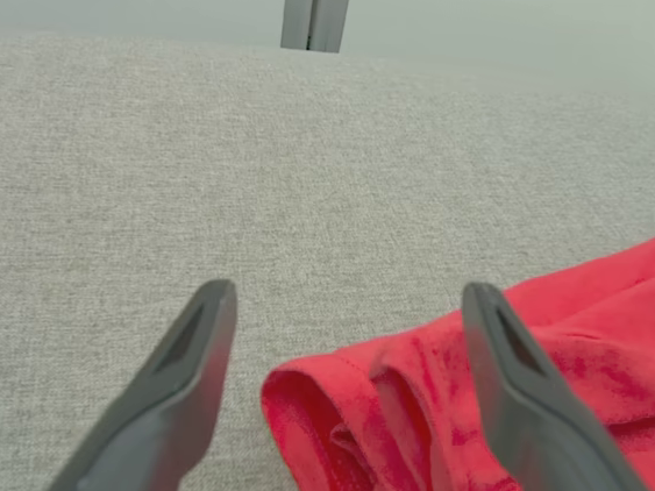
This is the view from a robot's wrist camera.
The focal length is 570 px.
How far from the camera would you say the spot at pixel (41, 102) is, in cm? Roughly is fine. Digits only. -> 28
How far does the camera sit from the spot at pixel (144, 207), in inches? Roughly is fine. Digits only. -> 9
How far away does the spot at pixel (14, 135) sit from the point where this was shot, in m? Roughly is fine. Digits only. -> 0.25
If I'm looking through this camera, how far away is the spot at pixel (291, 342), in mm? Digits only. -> 192
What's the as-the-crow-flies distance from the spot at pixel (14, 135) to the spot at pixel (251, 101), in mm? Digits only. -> 121
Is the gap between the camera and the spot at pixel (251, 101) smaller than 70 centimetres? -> Yes
